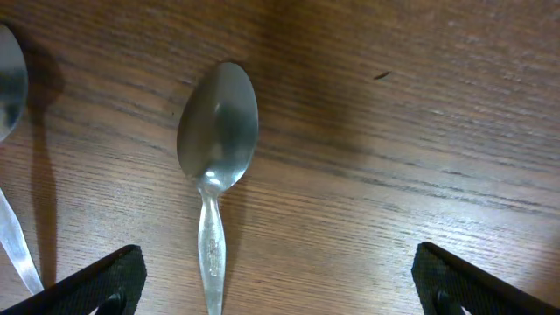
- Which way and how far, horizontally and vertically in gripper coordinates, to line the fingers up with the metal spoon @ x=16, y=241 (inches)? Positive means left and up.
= 4.8, -0.8
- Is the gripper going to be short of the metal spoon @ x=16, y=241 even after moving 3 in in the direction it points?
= no
